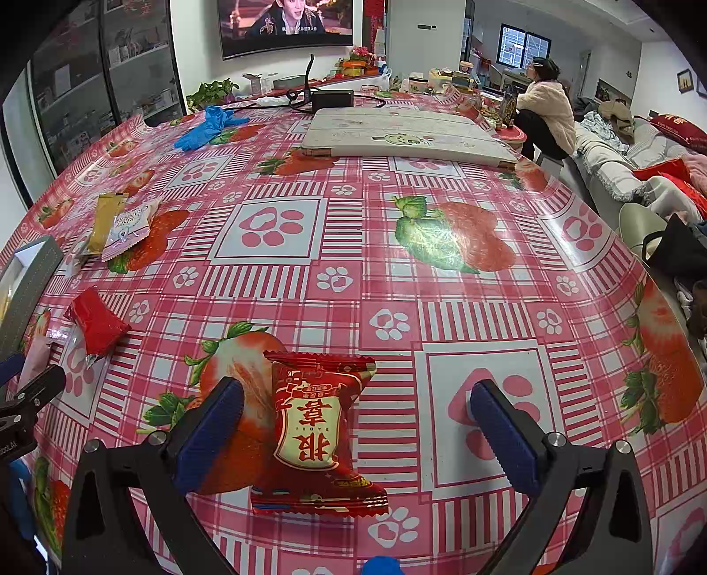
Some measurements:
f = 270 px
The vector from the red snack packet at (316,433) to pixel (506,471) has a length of 6.6 centimeters.
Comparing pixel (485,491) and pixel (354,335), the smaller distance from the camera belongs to pixel (485,491).
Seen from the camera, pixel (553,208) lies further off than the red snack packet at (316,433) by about 11.7 centimeters.
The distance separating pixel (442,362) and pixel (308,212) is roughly 13.7 centimeters.
